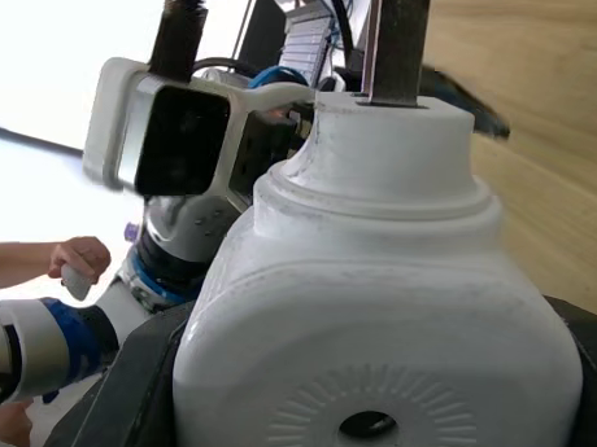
From this vantage point, how far off is the point at x=521, y=369 (centimeters)? No need to be exact. About 6 centimeters
Using depth, how far is the point at x=521, y=369 from the point at x=340, y=375 (centimeters)? No need to be exact. About 2 centimeters
Which object has the greater depth, the point at x=331, y=362 or the point at x=135, y=154? The point at x=135, y=154
Estimate depth: the point at x=340, y=375. (in centimeters) No need to be exact. About 7 centimeters
What's the z-distance of the point at x=553, y=48 from the camera (centimeters)? No need to be exact. About 37 centimeters
Next, the distance between the point at x=553, y=48 and the point at x=135, y=154. (in centimeters) No need to be exact. About 33 centimeters
How far away does the point at x=288, y=406 sit from the point where this was shot (centimeters)? No need to be exact. About 7 centimeters
Taking 5 centimeters as the threshold, is the point at x=453, y=442 beyond it from the camera? Reply YES or NO. YES
